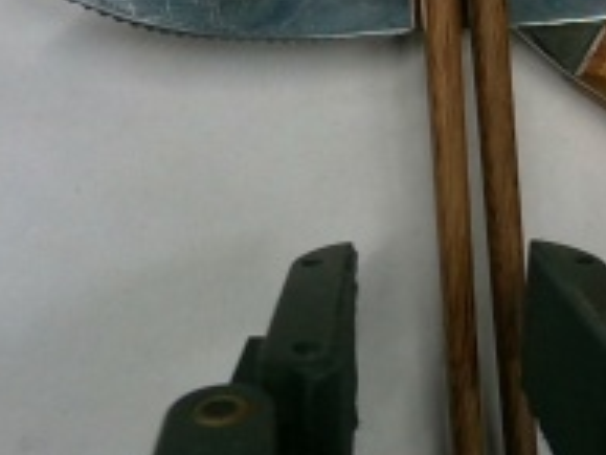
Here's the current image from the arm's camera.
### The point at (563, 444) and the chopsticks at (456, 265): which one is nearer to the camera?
The point at (563, 444).

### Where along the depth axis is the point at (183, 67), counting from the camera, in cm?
12.8 cm.

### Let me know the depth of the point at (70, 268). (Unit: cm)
12.4 cm.

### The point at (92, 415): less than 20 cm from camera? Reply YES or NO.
YES.

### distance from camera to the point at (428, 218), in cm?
12.6 cm.

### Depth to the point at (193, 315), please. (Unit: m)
0.123 m.

